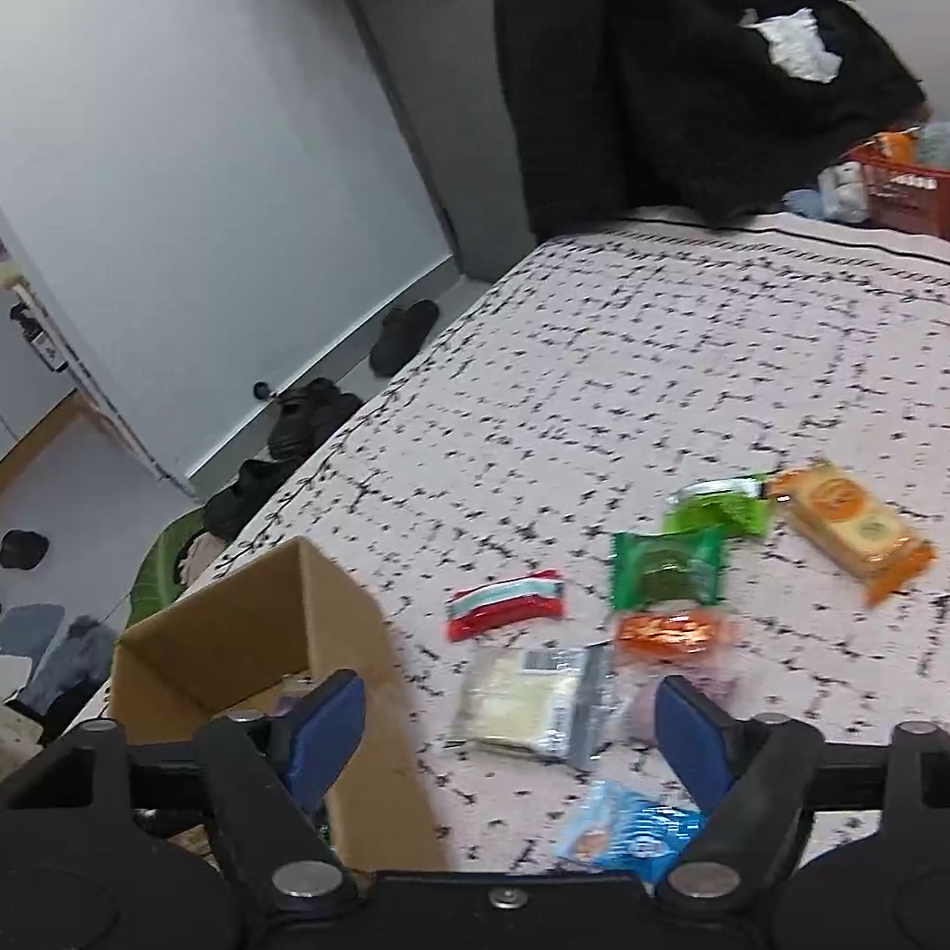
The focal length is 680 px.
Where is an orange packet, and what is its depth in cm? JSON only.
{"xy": [670, 637], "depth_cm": 33.8}
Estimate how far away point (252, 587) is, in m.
0.373
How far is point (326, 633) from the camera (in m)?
0.322
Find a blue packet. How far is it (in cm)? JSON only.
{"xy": [626, 830], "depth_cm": 27.8}
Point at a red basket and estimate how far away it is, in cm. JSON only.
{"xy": [942, 178], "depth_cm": 46.4}
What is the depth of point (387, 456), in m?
0.555
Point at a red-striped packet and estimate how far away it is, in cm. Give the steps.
Location: (508, 605)
Opposite edges: (447, 619), (564, 591)
Size in the image = sqrt((564 - 447)**2 + (619 - 591)**2) = 120 px
Actual size ~ 7.5 cm
Distance from the camera = focal length * actual size / size in the image = 680 * 7.5 / 120 = 42.5 cm
